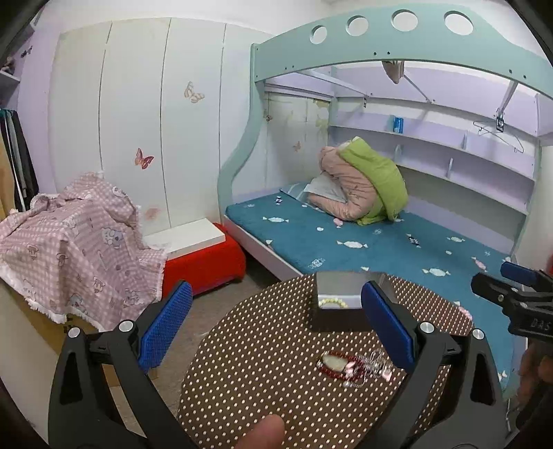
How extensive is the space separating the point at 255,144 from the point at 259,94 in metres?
0.391

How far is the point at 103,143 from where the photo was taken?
0.852 metres

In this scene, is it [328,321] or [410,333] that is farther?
[328,321]

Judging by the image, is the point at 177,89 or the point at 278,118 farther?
the point at 278,118

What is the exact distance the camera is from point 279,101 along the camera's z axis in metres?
1.483

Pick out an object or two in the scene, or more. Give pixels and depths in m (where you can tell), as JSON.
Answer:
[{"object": "red stool", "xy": [204, 263], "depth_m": 1.187}, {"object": "pink checked cartoon-print cloth", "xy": [76, 242]}]

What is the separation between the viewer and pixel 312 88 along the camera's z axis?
1.564 m

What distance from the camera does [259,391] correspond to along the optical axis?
0.231m

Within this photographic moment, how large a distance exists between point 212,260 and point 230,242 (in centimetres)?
16.1

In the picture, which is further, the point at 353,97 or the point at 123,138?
the point at 353,97

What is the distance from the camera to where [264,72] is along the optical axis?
3.783ft

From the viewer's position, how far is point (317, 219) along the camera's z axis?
1.399m

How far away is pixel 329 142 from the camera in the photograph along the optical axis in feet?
6.457

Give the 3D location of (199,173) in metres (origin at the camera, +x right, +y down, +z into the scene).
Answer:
(-0.518, -0.326, 1.335)

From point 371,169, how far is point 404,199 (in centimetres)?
33.2

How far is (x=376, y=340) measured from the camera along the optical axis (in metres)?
0.304

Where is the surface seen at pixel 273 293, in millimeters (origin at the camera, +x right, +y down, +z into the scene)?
(-7, 148, 423)

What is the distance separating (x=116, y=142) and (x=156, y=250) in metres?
0.695
